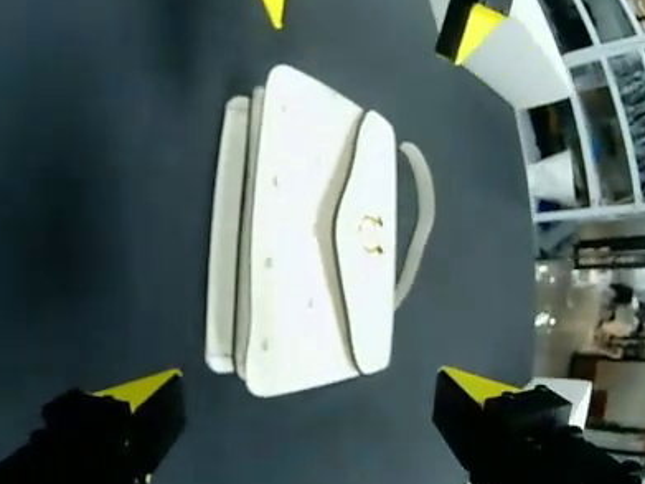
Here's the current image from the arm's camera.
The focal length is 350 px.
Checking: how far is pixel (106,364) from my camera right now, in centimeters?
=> 17.5
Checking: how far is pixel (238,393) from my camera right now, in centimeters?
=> 22.9
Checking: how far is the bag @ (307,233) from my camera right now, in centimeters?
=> 20.8
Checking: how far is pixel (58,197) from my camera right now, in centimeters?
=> 16.3
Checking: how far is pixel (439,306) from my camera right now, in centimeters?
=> 38.6
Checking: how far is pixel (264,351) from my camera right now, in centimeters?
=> 18.3
